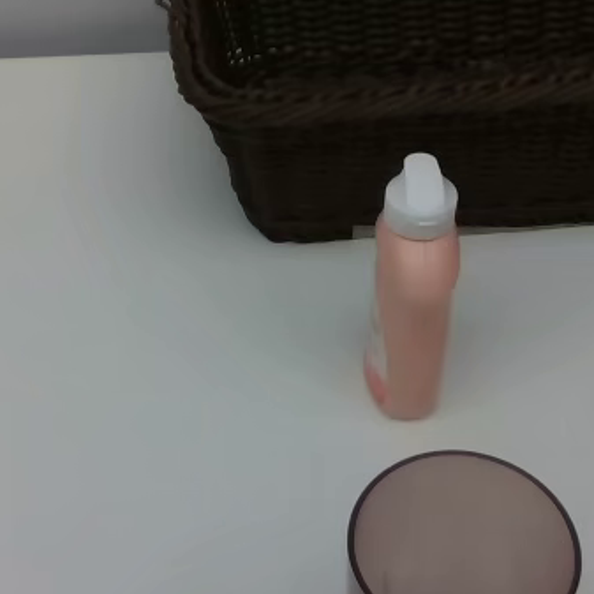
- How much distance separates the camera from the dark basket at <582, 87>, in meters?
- 0.465m
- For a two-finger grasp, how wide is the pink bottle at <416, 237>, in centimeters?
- 3.1cm
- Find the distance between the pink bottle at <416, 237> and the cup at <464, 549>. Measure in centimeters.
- 12.0cm
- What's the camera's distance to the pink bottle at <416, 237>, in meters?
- 0.408m
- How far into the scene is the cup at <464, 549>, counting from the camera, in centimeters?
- 37.0cm
